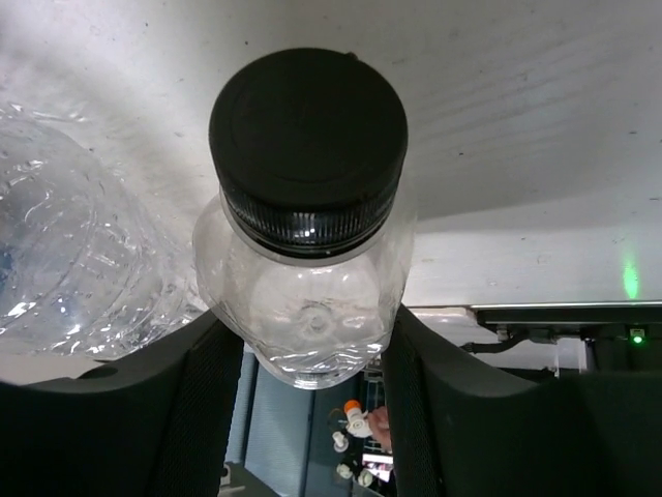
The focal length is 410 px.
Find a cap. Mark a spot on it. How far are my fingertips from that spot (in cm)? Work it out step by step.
Where the fingertips would meet: at (314, 299), depth ≈ 14.9 cm
Cap: at (308, 123), depth ≈ 7.0 cm
Forward = object depth − fingertip depth = 7.0 − 14.9 = -7.9 cm
Right of the fingertips ≈ 0.2 cm
Down from the fingertips ≈ -3.9 cm
Straight-line distance = √(forward² + right² + down²) = √((-7.9)² + 0.2² + (-3.9)²) = 8.8 cm
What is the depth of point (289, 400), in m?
4.104
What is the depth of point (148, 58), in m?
0.087
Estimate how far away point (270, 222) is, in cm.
7.2
